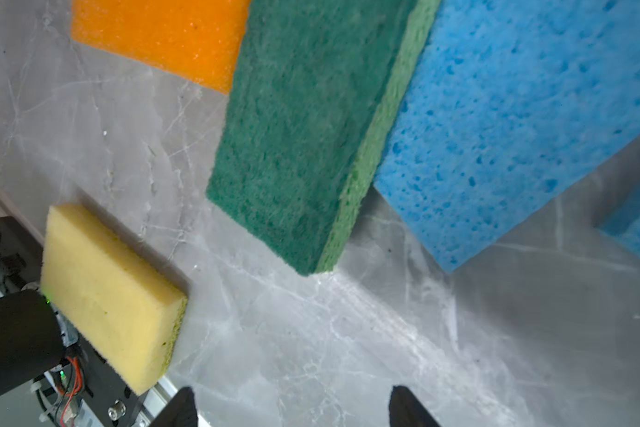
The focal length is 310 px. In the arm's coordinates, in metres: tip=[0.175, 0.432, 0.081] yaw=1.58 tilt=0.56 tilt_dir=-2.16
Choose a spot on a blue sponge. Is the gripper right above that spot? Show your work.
Blue sponge: pixel (573, 44)
Going straight down, the gripper lands at: (349, 316)
Error right in the image ~ 0.068 m
Error up in the image ~ 0.098 m
Image right, in the arm's axes = (cos(yaw), sin(yaw)) = (cos(1.58), sin(1.58)) = (-0.009, 1.000)
Image up, in the arm's axes = (-sin(yaw), cos(yaw)) = (-1.000, -0.009)
Move = error right * image right + error up * image up = 0.068 * (-0.009, 1.000) + 0.098 * (-1.000, -0.009) = (-0.099, 0.067) m
Goal = tip + move = (0.175, 0.432) + (-0.099, 0.067) = (0.076, 0.499) m
Distance to move = sqrt((-0.099)**2 + 0.067**2) = 0.120 m
Lined up (within 0.02 m)? 0.120 >= 0.02, so no
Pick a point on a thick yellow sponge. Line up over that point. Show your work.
Thick yellow sponge: pixel (119, 301)
Going straight down, the gripper lands at: (349, 316)
Error right in the image ~ -0.139 m
Error up in the image ~ -0.011 m, ignoring height (the point only appears above the landing spot because of the viewpoint)
Image right, in the arm's axes = (cos(yaw), sin(yaw)) = (cos(1.58), sin(1.58)) = (-0.009, 1.000)
Image up, in the arm's axes = (-sin(yaw), cos(yaw)) = (-1.000, -0.009)
Move = error right * image right + error up * image up = -0.139 * (-0.009, 1.000) + (-0.011) * (-1.000, -0.009) = (0.012, -0.139) m
Goal = tip + move = (0.175, 0.432) + (0.012, -0.139) = (0.187, 0.293) m
Distance to move = sqrt(0.012**2 + (-0.139)**2) = 0.140 m
Lined up already (within 0.02 m)? 0.140 >= 0.02, so no
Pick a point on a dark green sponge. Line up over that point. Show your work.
Dark green sponge: pixel (341, 14)
Going straight down, the gripper lands at: (349, 316)
Error right in the image ~ 0.003 m
Error up in the image ~ 0.112 m
Image right, in the arm's axes = (cos(yaw), sin(yaw)) = (cos(1.58), sin(1.58)) = (-0.009, 1.000)
Image up, in the arm's axes = (-sin(yaw), cos(yaw)) = (-1.000, -0.009)
Move = error right * image right + error up * image up = 0.003 * (-0.009, 1.000) + 0.112 * (-1.000, -0.009) = (-0.112, 0.002) m
Goal = tip + move = (0.175, 0.432) + (-0.112, 0.002) = (0.063, 0.434) m
Distance to move = sqrt((-0.112)**2 + 0.002**2) = 0.112 m
Lined up already (within 0.02 m)? 0.112 >= 0.02, so no
